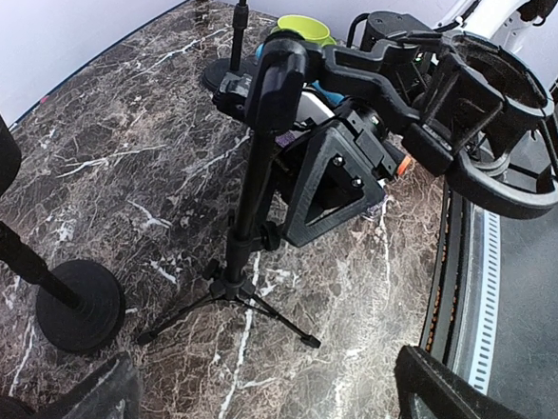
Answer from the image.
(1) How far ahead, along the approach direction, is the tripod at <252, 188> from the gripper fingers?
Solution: About 11.1 centimetres.
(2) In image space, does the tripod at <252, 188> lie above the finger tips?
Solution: Yes.
